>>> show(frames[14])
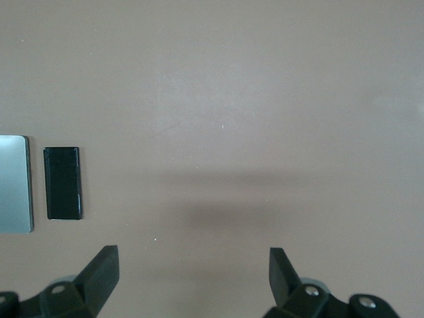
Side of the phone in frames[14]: left.
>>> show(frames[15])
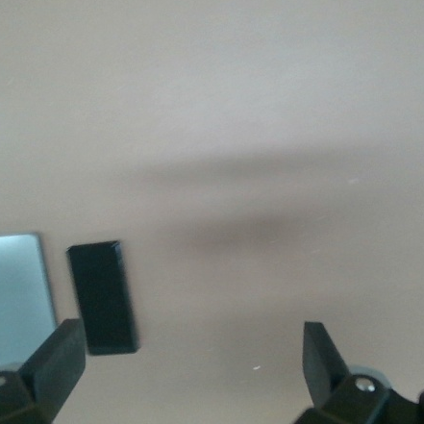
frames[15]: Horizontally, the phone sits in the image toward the left.
